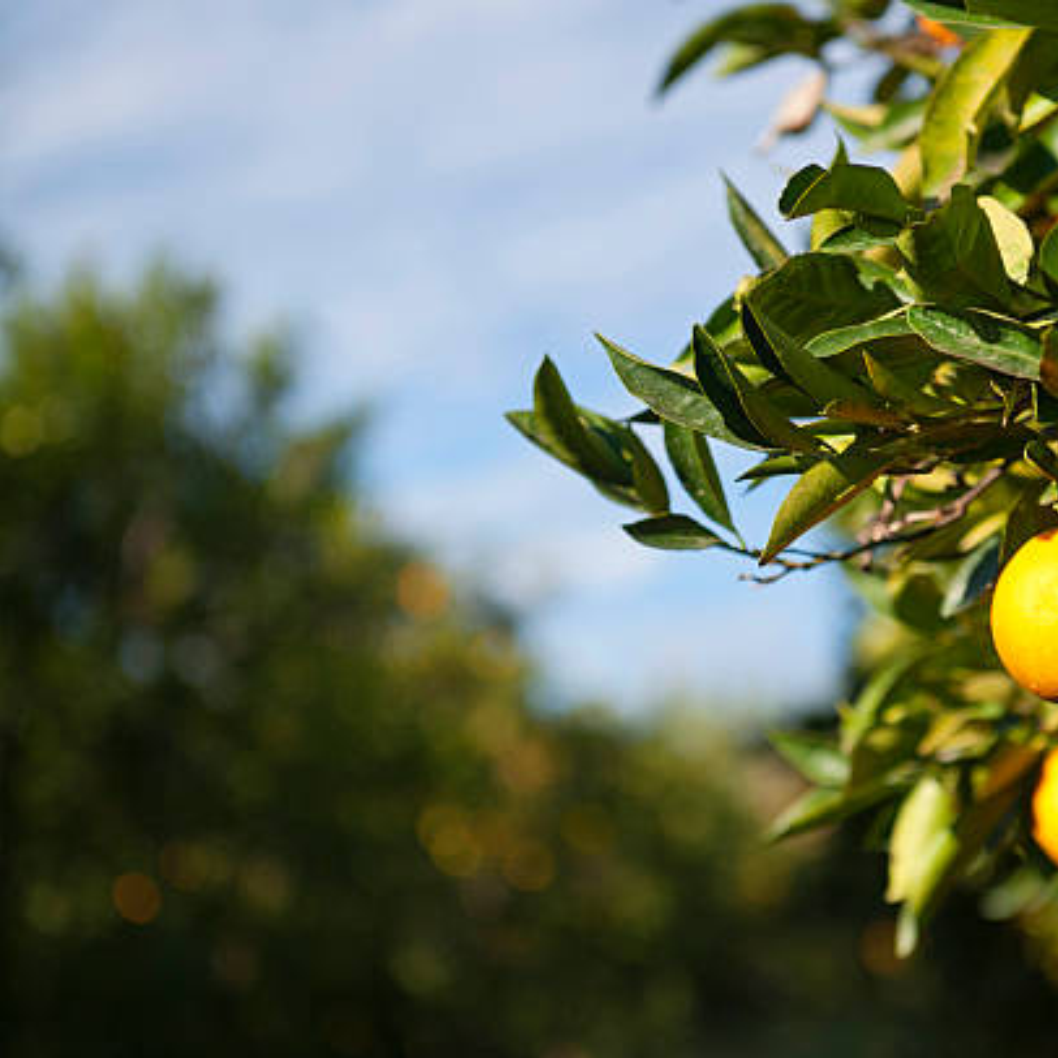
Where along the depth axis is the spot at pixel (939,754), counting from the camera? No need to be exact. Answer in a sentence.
Along the camera's viewing axis, the spot at pixel (939,754) is 82 centimetres out.

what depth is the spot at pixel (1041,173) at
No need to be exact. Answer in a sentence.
Measured from the camera, the spot at pixel (1041,173) is 73 centimetres away.

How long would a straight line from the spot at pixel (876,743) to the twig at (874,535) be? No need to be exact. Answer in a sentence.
The estimated distance from the twig at (874,535) to the spot at pixel (876,743) is 17 centimetres.

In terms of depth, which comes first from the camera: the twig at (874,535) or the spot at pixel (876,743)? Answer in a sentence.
Checking the twig at (874,535) against the spot at pixel (876,743), the one with less depth is the twig at (874,535).

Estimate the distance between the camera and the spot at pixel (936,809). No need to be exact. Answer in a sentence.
The z-distance from the camera to the spot at pixel (936,809) is 83 centimetres.

